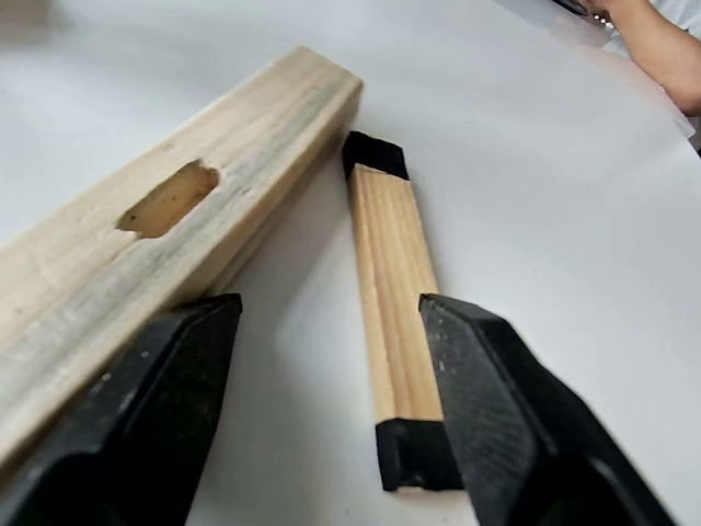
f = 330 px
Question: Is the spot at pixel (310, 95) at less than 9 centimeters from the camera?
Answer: No

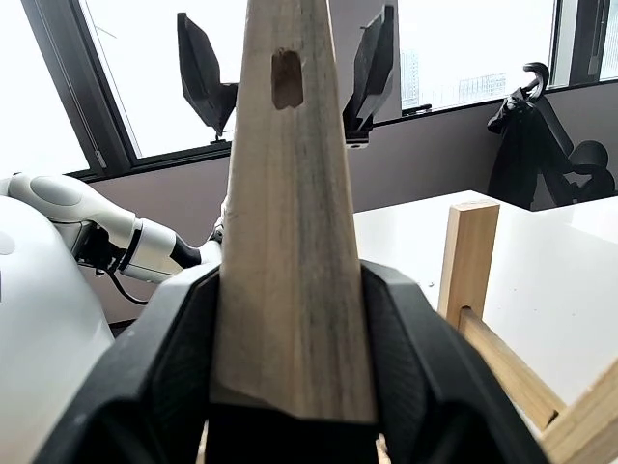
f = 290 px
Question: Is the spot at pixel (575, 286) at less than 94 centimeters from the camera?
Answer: Yes

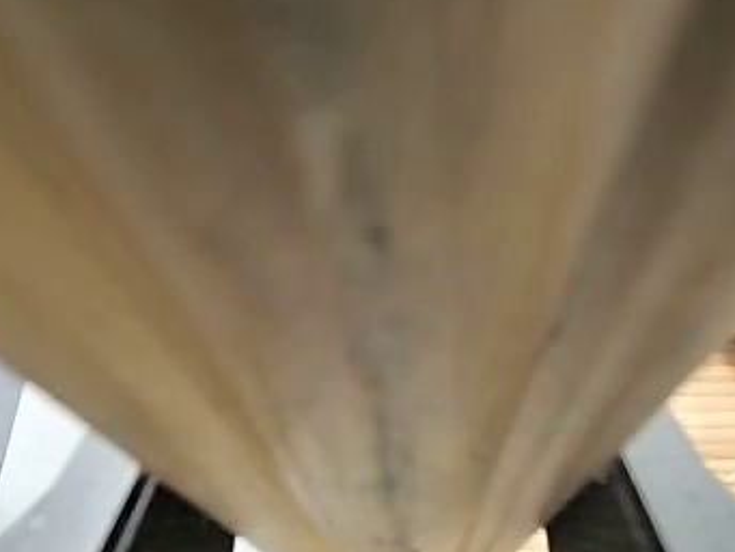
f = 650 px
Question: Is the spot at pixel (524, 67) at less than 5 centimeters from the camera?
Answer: Yes

